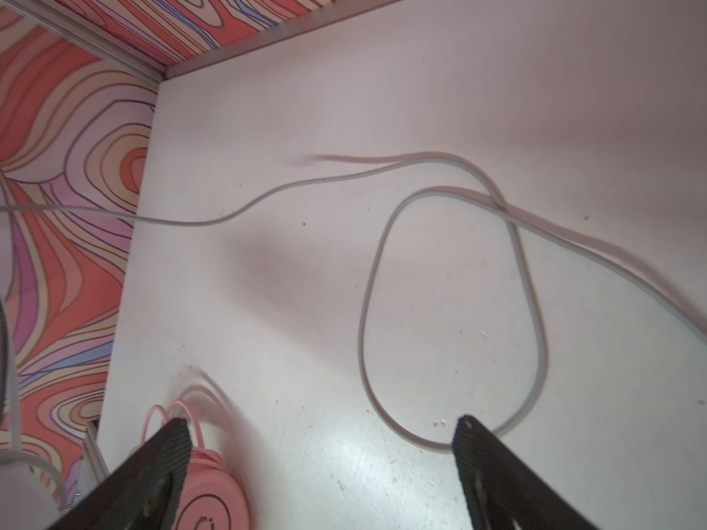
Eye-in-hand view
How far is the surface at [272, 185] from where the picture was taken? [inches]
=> 13.1 inches
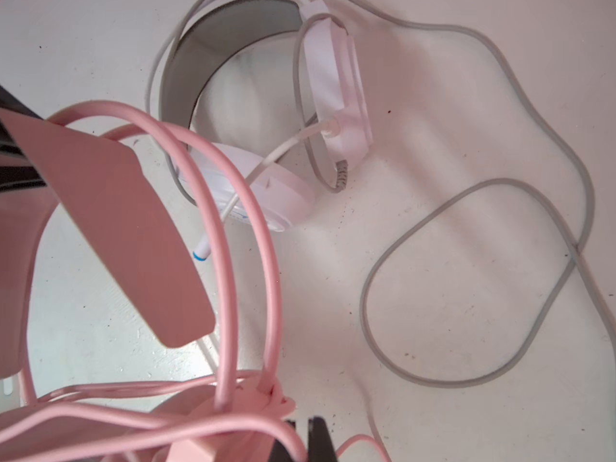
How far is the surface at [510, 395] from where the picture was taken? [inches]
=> 9.4 inches
